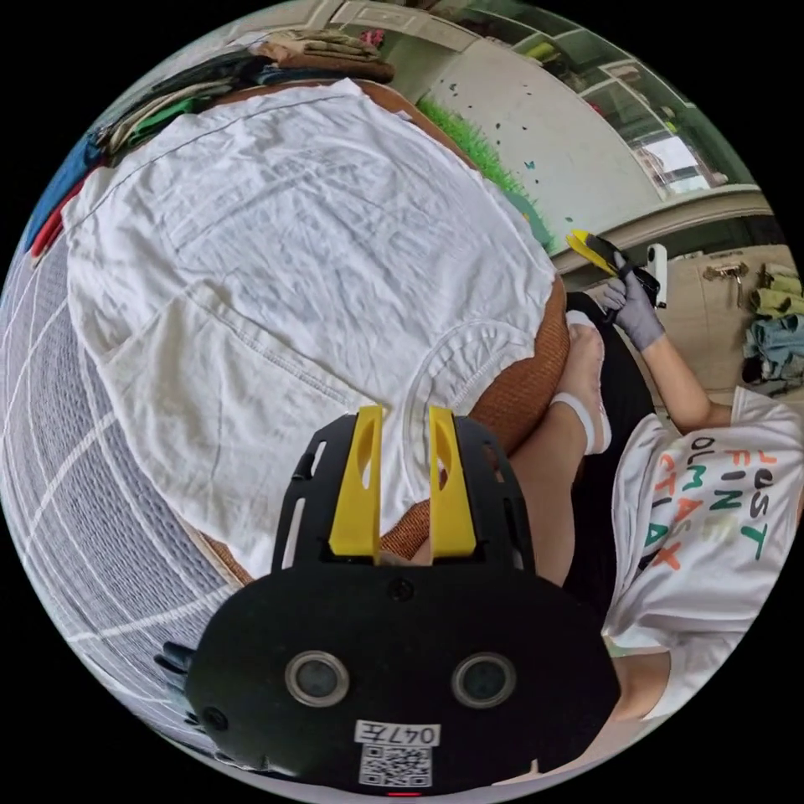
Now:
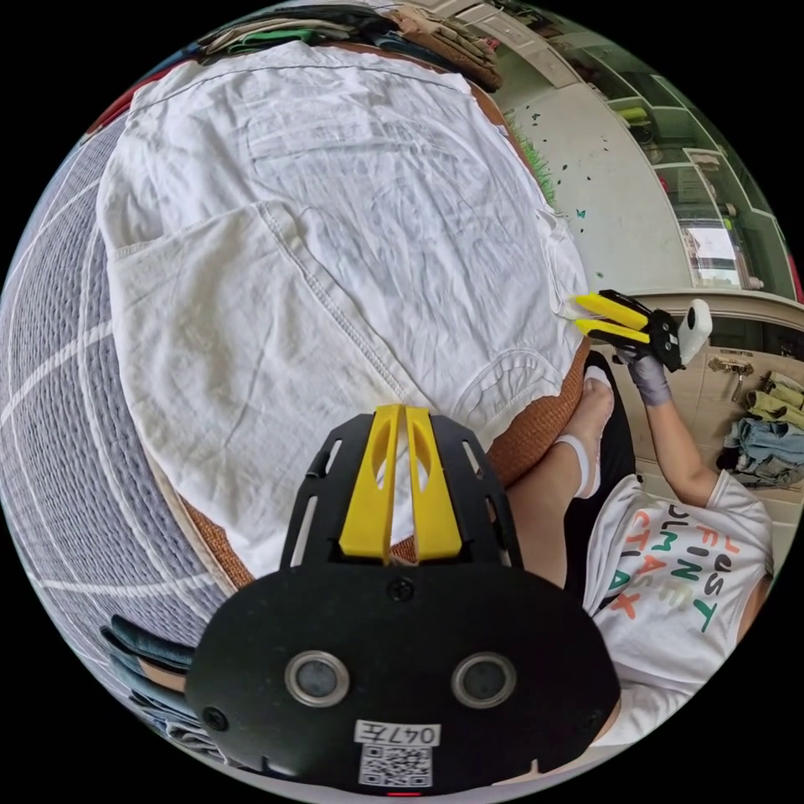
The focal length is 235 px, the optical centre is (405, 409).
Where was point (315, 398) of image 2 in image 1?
[269, 426]
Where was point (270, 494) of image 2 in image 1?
[249, 510]
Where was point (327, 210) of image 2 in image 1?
[242, 270]
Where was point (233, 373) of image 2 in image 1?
[204, 423]
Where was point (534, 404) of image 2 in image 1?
[507, 373]
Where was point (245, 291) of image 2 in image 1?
[196, 360]
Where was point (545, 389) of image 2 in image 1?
[516, 353]
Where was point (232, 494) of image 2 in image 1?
[221, 515]
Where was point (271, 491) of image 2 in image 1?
[250, 507]
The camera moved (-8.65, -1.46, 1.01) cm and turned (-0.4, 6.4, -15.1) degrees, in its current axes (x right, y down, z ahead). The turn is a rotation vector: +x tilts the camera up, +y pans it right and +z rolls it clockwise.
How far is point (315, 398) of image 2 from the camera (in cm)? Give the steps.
Same point in image 1: (269, 426)
Lens distortion: too large to triangulate
Estimated depth ≈ 19.0 cm
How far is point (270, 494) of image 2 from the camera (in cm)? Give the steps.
Same point in image 1: (249, 510)
Lens distortion: too large to triangulate
Estimated depth ≈ 16.0 cm
